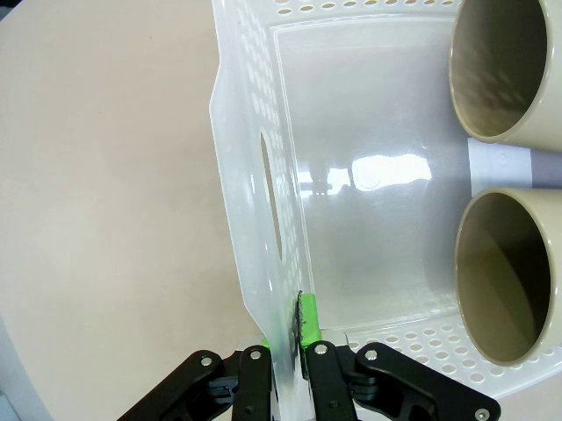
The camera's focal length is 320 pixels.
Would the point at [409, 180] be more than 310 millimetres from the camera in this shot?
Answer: nope
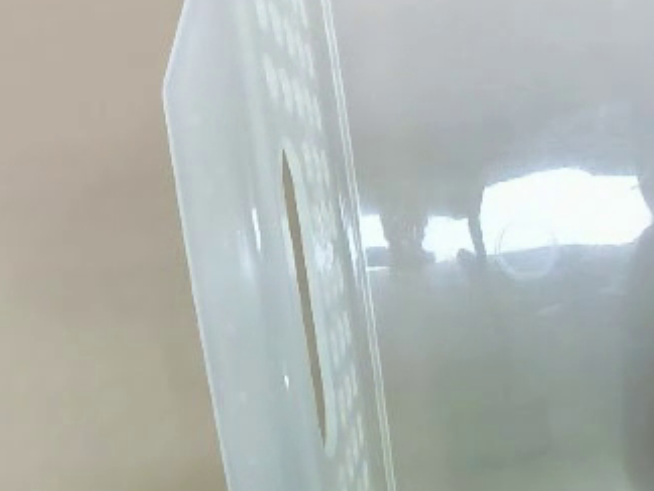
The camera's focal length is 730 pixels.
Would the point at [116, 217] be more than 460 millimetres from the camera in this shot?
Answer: nope
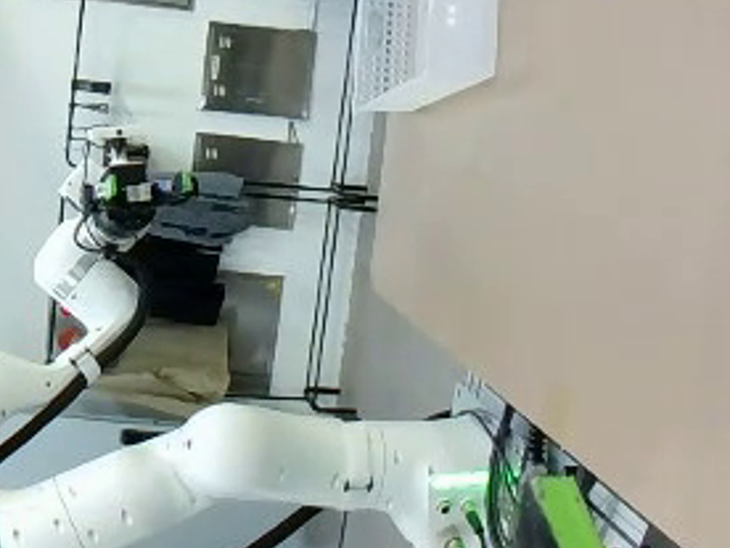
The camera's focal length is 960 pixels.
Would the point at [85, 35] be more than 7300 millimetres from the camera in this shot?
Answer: nope
